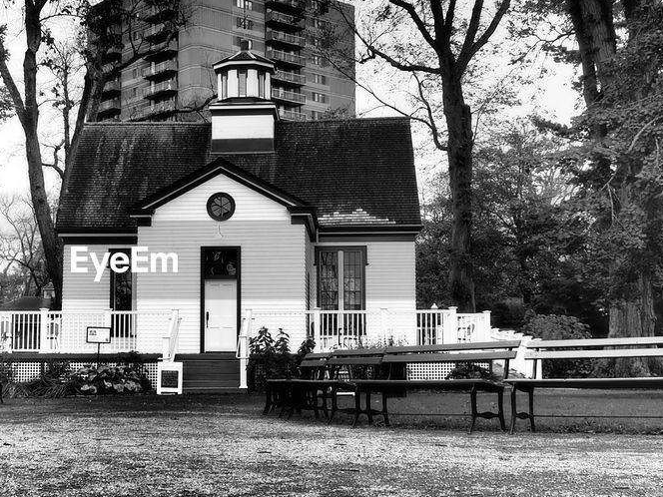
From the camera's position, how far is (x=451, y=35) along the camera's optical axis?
28.2 m

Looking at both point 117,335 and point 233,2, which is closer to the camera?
point 117,335

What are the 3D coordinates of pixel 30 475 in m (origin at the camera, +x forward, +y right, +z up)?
(5.91, -2.11, -1.60)

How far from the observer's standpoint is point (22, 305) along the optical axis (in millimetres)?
29334

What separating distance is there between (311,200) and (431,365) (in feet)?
21.8

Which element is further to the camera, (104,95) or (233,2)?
(233,2)

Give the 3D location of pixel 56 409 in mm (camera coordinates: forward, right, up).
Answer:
(14883, -4848, -2849)

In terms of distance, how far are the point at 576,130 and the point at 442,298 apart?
63.1 feet

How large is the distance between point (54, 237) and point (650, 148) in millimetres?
19031

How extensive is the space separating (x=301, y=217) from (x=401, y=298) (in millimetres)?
4137

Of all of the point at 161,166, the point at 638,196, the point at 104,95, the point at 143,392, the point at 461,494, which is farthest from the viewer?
the point at 104,95

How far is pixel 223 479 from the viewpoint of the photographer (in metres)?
5.94

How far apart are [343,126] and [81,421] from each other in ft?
62.1

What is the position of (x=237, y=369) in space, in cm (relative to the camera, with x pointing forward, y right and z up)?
(2161, -237, -304)

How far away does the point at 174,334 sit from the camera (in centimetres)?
2178

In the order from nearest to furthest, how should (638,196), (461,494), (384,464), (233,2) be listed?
(461,494) < (384,464) < (638,196) < (233,2)

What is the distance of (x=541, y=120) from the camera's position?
35590 millimetres

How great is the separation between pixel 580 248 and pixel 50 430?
22800 millimetres

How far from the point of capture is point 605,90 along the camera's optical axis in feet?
62.6

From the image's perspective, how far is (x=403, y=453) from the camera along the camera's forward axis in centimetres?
773

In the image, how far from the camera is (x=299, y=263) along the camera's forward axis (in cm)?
2348

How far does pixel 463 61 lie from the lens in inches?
1079
